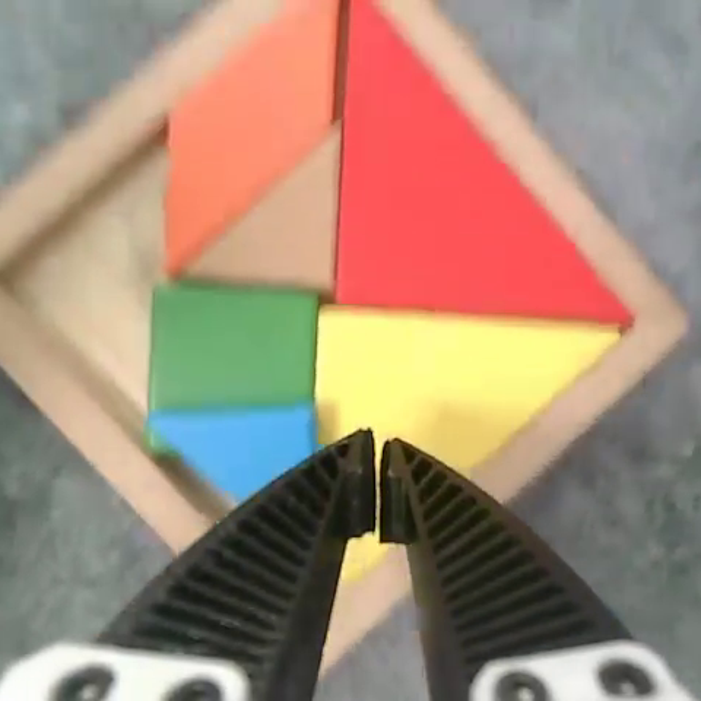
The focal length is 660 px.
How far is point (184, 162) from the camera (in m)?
0.14
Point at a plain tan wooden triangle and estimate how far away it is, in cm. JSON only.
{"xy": [279, 235], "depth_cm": 14.6}
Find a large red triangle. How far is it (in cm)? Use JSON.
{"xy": [440, 205], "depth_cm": 14.8}
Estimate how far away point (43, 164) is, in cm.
14.3
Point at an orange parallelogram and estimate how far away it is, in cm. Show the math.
Pixel: (251, 117)
Endpoints: (201, 81), (288, 172)
Span in the image = √((288 - 201)² + (172 - 81)²) = 126 px
True span ≈ 2.7 cm
Depth = focal length · true span / span in the image = 660 · 2.7 / 126 = 14.1 cm
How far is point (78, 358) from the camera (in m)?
0.15
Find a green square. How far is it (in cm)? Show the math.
Pixel: (234, 343)
Endpoints: (152, 346), (314, 354)
Span in the image = √((314 - 152)² + (354 - 346)²) = 162 px
True span ≈ 3.5 cm
Depth = focal length · true span / span in the image = 660 · 3.5 / 162 = 14.3 cm
